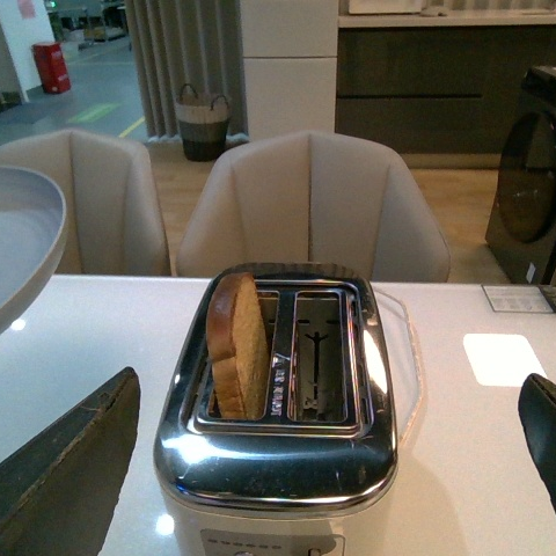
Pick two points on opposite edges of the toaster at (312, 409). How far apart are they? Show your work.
Physical span ≈ 14.9 cm
Endpoints: (163, 409), (393, 409)
Span in the image = 393 − 163 = 230 px
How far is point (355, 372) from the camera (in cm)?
32.6
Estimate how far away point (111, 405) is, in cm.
8.5
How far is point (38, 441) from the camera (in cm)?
7.5
